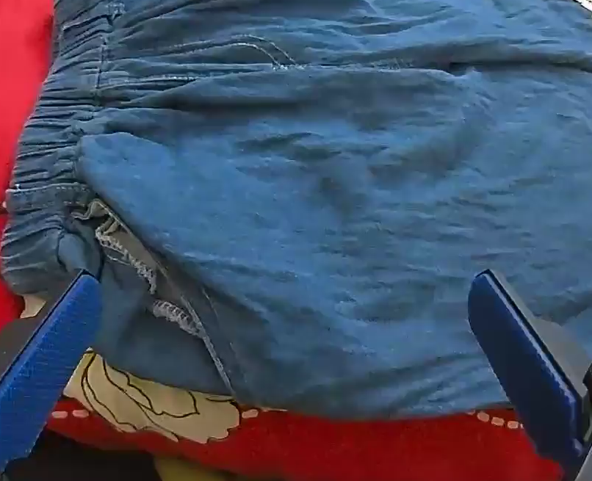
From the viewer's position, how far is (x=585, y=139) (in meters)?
0.23

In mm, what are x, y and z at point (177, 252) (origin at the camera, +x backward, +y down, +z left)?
(-147, 5, 39)

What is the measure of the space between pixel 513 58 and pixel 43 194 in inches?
10.73

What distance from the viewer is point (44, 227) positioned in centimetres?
15.3

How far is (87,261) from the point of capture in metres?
0.15

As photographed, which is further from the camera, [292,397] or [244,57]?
[244,57]

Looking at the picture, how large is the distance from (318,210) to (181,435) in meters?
0.11

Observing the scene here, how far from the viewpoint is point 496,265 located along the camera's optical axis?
7.28 inches

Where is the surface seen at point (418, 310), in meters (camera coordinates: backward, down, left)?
(-0.172, 0.028, -0.047)

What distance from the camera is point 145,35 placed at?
0.688 ft

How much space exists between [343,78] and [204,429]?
174mm

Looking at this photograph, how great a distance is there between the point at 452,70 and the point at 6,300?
25.8 centimetres

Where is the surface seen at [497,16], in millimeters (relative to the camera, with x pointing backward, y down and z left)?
(-289, -163, -157)

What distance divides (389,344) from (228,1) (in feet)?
0.64

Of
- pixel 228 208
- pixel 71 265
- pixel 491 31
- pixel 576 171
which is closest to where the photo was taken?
pixel 71 265

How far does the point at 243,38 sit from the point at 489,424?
8.69 inches

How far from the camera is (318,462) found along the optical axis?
169 mm

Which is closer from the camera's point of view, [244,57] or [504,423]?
[504,423]

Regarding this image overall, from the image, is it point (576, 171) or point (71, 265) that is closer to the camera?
point (71, 265)

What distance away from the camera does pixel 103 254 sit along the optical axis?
0.502 ft

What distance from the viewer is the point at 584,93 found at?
9.96 inches

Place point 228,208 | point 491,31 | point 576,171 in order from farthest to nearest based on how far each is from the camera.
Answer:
point 491,31 → point 576,171 → point 228,208

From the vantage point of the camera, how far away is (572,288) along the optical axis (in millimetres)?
182
